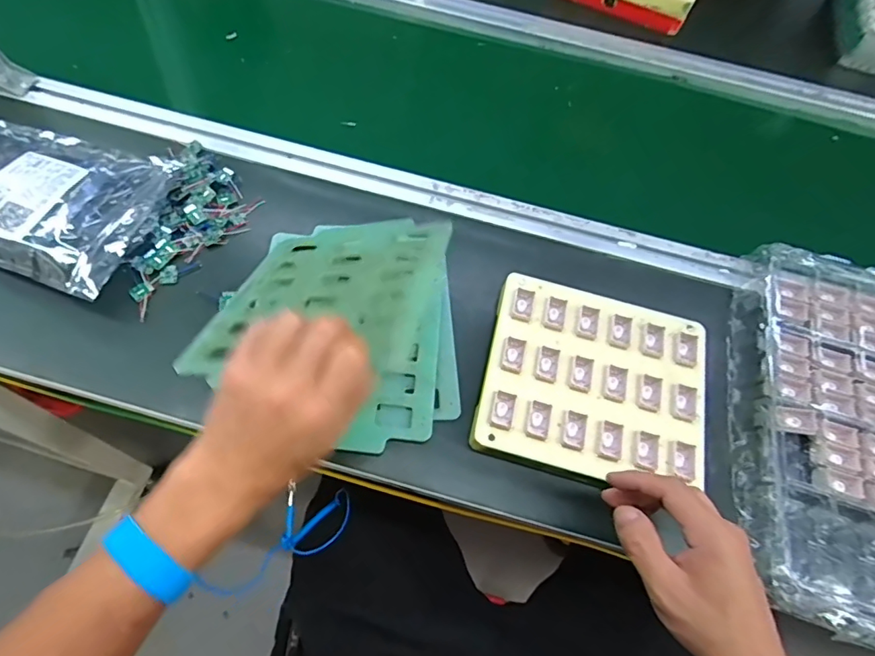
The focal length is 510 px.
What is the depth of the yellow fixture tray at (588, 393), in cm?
46.4
